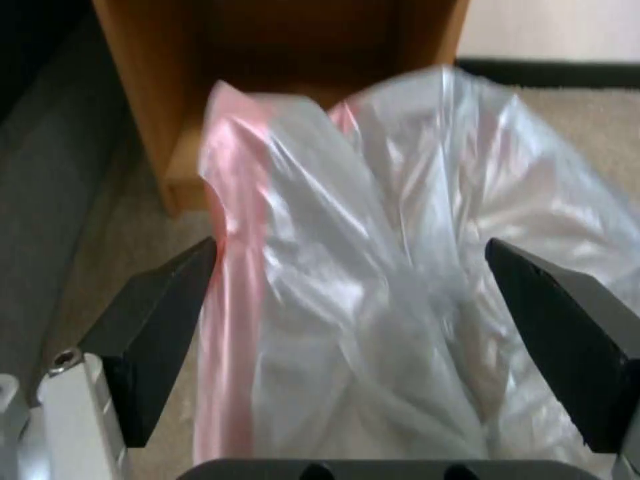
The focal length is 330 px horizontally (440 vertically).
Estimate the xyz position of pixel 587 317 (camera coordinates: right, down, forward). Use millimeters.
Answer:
(65, 14, 78)

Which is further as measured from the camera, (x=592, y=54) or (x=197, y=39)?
(x=592, y=54)

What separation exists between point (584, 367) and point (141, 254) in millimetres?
544

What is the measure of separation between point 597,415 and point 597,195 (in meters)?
0.102

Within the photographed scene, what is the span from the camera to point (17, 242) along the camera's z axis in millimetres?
395

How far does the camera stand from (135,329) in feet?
0.252

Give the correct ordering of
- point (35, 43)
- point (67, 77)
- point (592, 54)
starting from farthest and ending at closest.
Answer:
point (592, 54)
point (67, 77)
point (35, 43)

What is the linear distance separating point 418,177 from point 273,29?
1.940 ft

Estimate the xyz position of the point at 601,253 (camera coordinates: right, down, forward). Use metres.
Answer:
(0.122, 0.005, 0.141)

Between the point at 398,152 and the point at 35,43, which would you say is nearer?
the point at 398,152

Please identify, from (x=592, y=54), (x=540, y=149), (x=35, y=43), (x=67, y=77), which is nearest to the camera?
(x=540, y=149)

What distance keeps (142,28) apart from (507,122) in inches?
17.05

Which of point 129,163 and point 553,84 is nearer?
point 129,163

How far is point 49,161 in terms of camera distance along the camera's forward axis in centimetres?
44.3

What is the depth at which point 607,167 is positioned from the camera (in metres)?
0.673

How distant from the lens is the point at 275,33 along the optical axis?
0.652m

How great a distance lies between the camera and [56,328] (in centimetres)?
44.3

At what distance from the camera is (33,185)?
417mm

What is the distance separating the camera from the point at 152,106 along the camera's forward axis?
1.455 ft

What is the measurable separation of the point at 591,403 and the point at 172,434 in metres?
0.434

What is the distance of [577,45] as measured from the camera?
28.06 inches

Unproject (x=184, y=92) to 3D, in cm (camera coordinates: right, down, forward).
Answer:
(-23.0, -18.6, 55.0)

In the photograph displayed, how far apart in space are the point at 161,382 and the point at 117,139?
64.1cm
